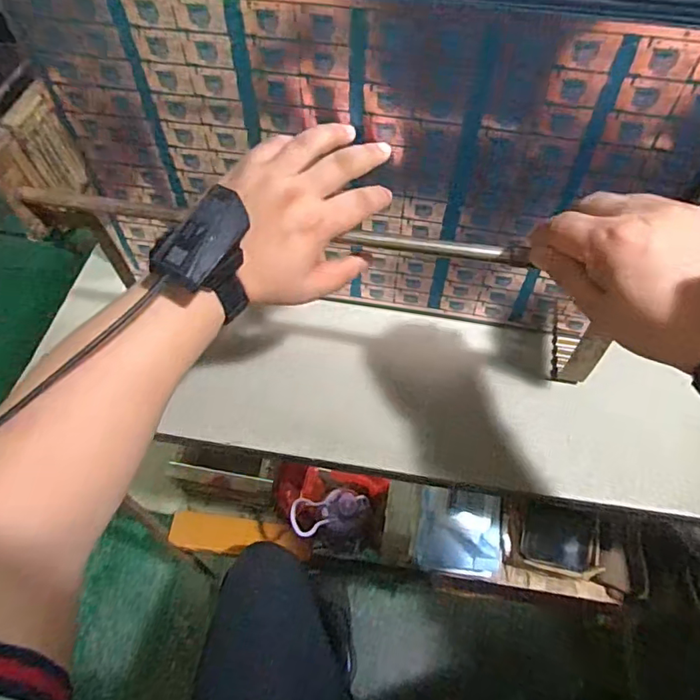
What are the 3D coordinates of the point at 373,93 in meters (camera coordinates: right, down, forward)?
(0.017, -0.186, 0.381)

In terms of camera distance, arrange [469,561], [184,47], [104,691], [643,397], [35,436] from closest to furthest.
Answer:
[35,436] → [184,47] → [643,397] → [469,561] → [104,691]

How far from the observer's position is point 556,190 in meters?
0.416

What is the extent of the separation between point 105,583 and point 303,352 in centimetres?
101.2

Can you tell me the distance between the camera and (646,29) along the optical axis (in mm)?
312

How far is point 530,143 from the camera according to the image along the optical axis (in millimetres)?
388

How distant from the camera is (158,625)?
1.198 m

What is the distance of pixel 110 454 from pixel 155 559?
42.80 inches

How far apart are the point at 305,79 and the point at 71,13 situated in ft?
0.568

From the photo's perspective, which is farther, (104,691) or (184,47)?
(104,691)

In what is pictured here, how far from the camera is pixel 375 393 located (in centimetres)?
54.1

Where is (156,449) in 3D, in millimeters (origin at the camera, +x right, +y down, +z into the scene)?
(-395, 203, 1067)

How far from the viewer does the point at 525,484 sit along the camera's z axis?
1.597 ft

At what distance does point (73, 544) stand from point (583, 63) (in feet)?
1.390

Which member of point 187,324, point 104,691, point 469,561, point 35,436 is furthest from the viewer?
point 104,691

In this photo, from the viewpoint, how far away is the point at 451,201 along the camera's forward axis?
0.444 m

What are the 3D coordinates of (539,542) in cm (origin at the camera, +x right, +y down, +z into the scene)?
(24.1, 24.5, 66.5)

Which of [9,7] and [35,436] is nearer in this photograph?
[35,436]

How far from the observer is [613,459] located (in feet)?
1.597

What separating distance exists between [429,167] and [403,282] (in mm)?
141

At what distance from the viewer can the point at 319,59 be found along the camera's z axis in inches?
14.64

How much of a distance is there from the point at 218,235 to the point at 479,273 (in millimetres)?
278

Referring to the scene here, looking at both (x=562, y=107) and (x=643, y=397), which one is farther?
(x=643, y=397)
